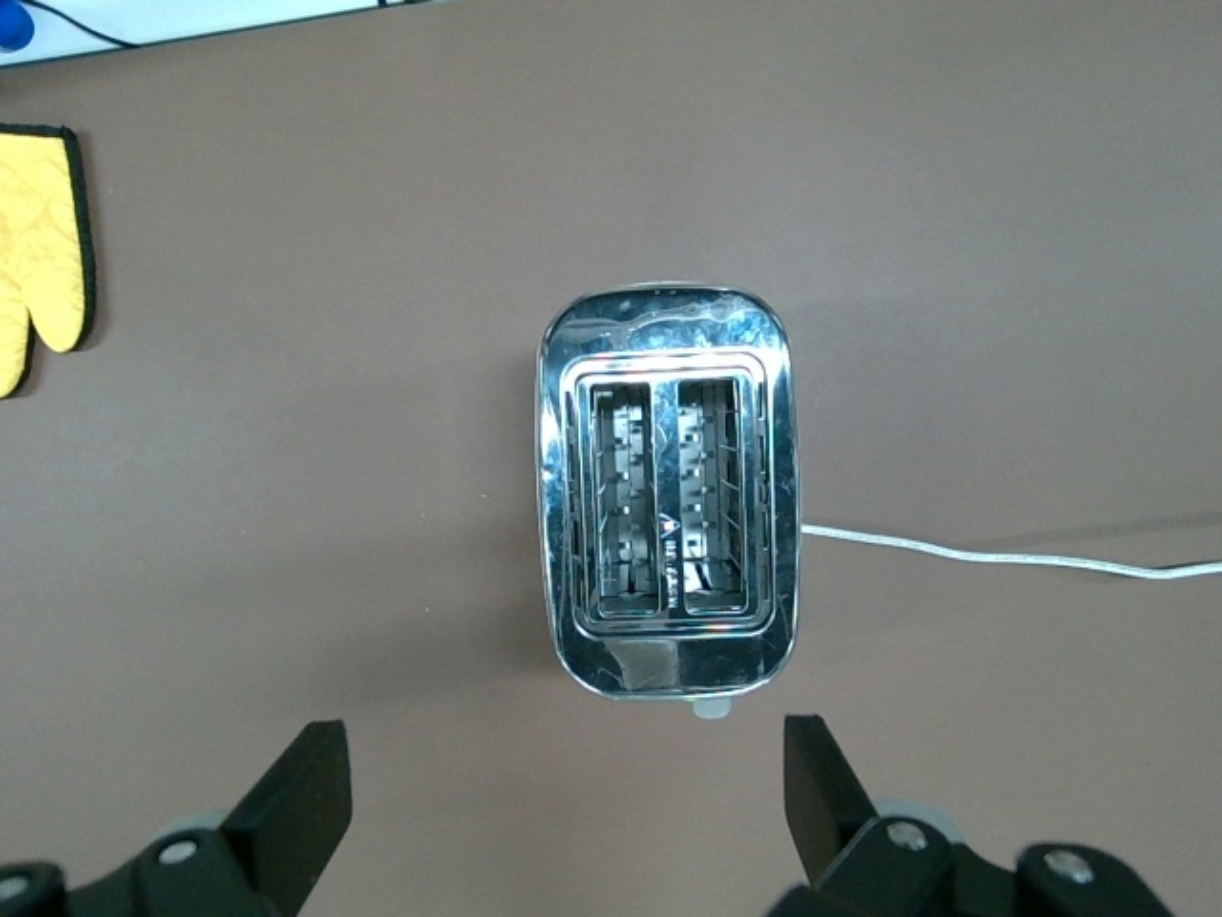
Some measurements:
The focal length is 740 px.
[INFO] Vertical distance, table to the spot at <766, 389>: 17.7 cm.
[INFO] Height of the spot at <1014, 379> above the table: 0.0 cm.
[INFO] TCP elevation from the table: 45.3 cm.
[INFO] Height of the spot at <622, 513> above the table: 13.4 cm.
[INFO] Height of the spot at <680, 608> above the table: 17.2 cm.
